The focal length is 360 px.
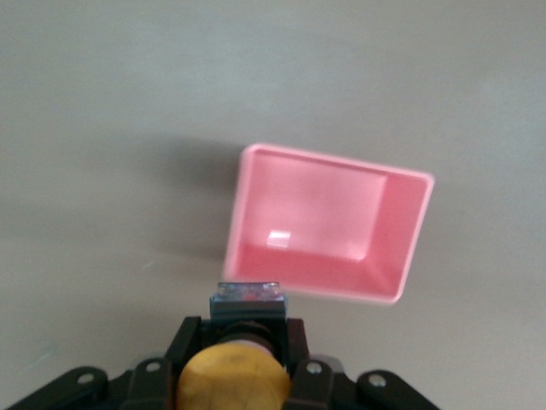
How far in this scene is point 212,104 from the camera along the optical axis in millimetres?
315

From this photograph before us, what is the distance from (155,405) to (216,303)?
66 mm

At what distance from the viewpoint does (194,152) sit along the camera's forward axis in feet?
1.062

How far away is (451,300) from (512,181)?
0.136m

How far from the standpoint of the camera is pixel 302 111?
0.323 m

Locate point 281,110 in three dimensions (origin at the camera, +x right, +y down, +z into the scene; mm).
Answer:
(7, -84, 321)

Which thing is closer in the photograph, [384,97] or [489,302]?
[384,97]

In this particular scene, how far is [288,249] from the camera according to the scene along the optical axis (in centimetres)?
35.2

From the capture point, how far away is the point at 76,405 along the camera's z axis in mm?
98

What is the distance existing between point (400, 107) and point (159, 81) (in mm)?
215

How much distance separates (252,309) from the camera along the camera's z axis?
15.4 centimetres

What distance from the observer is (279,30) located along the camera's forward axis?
305mm

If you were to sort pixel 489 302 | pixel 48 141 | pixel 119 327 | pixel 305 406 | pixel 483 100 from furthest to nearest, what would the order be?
pixel 489 302 > pixel 119 327 > pixel 483 100 > pixel 48 141 > pixel 305 406

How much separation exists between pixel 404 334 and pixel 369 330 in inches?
1.60

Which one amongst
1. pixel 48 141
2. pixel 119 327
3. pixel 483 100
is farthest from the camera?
pixel 119 327

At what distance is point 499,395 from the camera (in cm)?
41.8

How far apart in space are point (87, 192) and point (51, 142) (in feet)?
0.170

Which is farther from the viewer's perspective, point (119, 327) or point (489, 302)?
point (489, 302)

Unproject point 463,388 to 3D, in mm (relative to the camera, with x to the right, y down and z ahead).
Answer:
(219, 211, 412)

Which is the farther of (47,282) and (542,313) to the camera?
(542,313)

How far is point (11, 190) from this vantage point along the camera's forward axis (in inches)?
12.52

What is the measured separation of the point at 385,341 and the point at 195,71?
331mm

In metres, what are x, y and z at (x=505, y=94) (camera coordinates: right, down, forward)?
(0.215, -0.102, 0.334)
